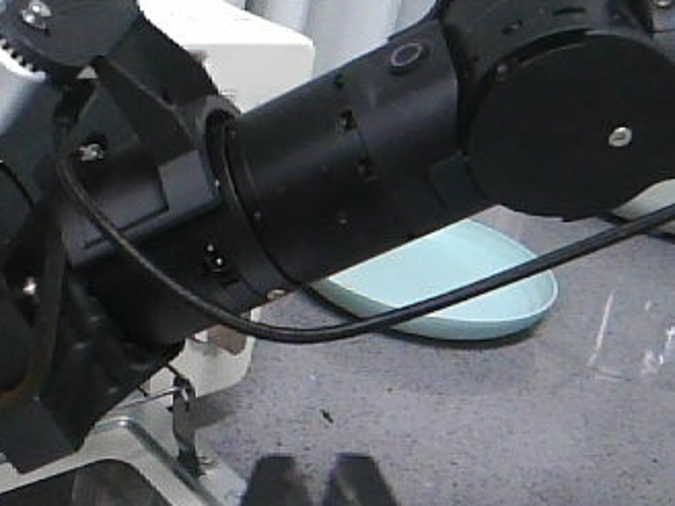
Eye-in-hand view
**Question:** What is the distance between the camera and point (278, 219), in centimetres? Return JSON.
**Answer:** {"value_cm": 28.1}

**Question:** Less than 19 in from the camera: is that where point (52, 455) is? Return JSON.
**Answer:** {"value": true}

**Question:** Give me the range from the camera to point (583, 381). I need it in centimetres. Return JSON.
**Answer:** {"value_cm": 62.6}

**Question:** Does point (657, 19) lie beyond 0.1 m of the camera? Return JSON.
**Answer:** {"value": true}

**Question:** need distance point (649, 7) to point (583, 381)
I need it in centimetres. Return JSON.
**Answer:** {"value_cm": 40.5}

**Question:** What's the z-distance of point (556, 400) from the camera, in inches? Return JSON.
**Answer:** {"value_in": 23.6}

